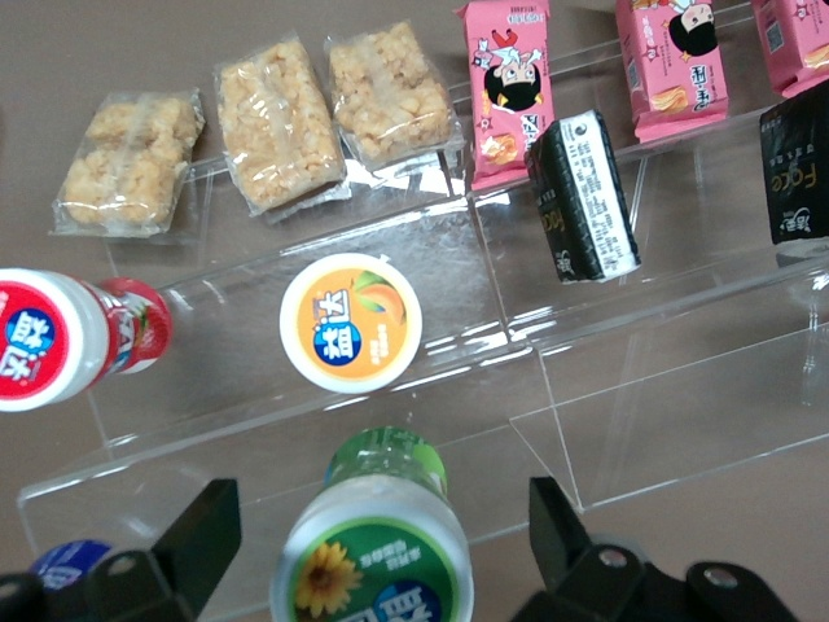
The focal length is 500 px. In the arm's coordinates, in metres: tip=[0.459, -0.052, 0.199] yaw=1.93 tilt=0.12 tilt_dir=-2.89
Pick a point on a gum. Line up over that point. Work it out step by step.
Gum: pixel (373, 552)
Where the gripper would land: (388, 483)
Gap right in the picture ≈ -0.003 m
Gap up in the picture ≈ -0.010 m
Picture right, in the arm's axes = (cos(yaw), sin(yaw)) = (cos(1.93), sin(1.93)) = (-0.352, 0.936)
Picture up, in the arm's axes = (-sin(yaw), cos(yaw)) = (-0.936, -0.352)
Move = gap right × picture right + gap up × picture up = -0.003 × (-0.352, 0.936) + (-0.010) × (-0.936, -0.352) = (0.010, 0.001) m
Target = tip + move = (0.459, -0.052) + (0.010, 0.001) = (0.469, -0.051) m
Length of the move = √(0.010² + 0.001²) = 0.010 m
Lined up before the move (within 0.02 m)? 0.010 < 0.02, so yes
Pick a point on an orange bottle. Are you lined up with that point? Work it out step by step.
Orange bottle: pixel (351, 322)
Where the gripper would land: (388, 483)
Gap right in the picture ≈ -0.015 m
Gap up in the picture ≈ 0.049 m
Picture right, in the arm's axes = (cos(yaw), sin(yaw)) = (cos(1.93), sin(1.93)) = (-0.352, 0.936)
Picture up, in the arm's axes = (-sin(yaw), cos(yaw)) = (-0.936, -0.352)
Move = gap right × picture right + gap up × picture up = -0.015 × (-0.352, 0.936) + 0.049 × (-0.936, -0.352) = (-0.041, -0.031) m
Target = tip + move = (0.459, -0.052) + (-0.041, -0.031) = (0.418, -0.083) m
Length of the move = √((-0.041)² + (-0.031)²) = 0.051 m
Lined up (within 0.02 m)? 0.051 ≥ 0.02, so no
